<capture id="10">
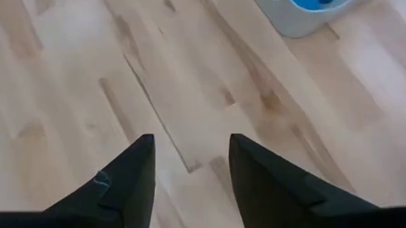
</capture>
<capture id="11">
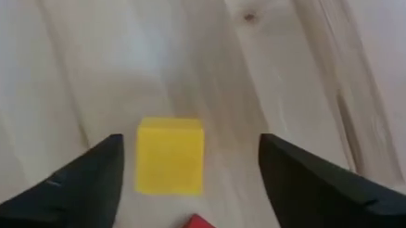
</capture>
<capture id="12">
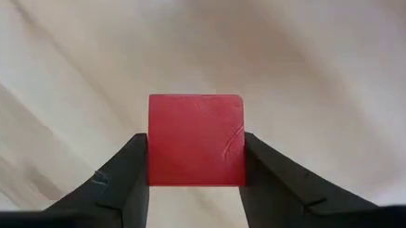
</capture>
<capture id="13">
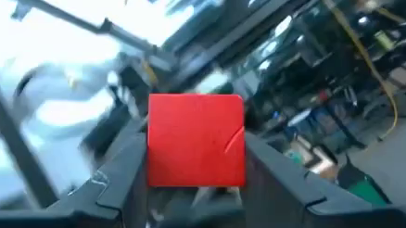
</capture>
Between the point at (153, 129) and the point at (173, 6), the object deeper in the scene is the point at (173, 6).
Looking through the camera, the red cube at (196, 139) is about 95 millimetres away.
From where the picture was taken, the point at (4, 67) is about 2879 millimetres away.
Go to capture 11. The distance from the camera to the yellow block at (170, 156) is 131 millimetres.
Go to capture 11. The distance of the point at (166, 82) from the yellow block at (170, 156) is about 43 millimetres.
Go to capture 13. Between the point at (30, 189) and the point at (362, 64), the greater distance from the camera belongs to the point at (362, 64).
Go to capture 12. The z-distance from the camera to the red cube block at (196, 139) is 93 millimetres.
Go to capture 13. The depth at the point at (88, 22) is 2025 millimetres.
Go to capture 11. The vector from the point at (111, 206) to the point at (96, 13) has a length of 105 millimetres.
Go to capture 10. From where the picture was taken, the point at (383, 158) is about 344 millimetres away.
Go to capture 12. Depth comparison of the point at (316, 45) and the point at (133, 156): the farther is the point at (316, 45).
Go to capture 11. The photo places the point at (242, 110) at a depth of 161 millimetres.
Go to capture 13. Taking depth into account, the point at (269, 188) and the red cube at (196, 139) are 27 millimetres apart.
